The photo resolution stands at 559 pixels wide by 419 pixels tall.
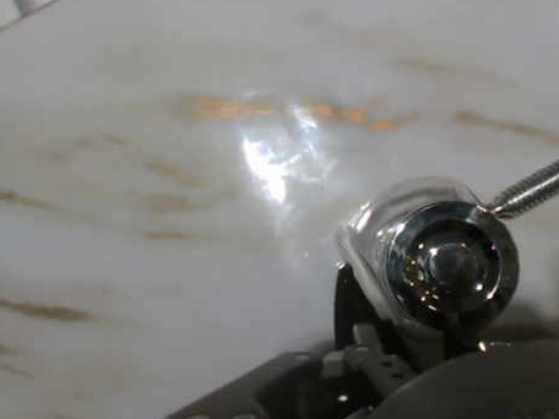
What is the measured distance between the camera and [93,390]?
1.028 feet

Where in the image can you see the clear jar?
(389, 211)

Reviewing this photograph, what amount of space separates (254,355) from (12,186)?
0.164 metres

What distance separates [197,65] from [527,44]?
18.3cm

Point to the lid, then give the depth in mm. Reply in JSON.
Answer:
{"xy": [448, 264], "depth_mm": 219}

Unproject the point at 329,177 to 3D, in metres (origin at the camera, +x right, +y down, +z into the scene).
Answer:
(0.027, -0.018, 0.305)

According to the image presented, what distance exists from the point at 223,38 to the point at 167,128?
5.9 cm

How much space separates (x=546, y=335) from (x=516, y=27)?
6.65 inches

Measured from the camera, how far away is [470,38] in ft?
0.984

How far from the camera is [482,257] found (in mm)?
217

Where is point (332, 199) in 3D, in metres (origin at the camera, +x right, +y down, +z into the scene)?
(0.029, -0.006, 0.305)

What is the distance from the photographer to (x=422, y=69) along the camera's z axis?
0.302 m

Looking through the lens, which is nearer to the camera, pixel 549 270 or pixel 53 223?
pixel 549 270

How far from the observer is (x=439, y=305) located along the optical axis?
0.715ft

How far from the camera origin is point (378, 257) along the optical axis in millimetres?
240

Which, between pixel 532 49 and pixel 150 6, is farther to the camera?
pixel 150 6

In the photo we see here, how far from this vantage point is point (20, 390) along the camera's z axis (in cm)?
31.7

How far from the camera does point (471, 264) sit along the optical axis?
0.714ft

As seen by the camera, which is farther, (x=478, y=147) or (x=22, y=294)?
(x=22, y=294)
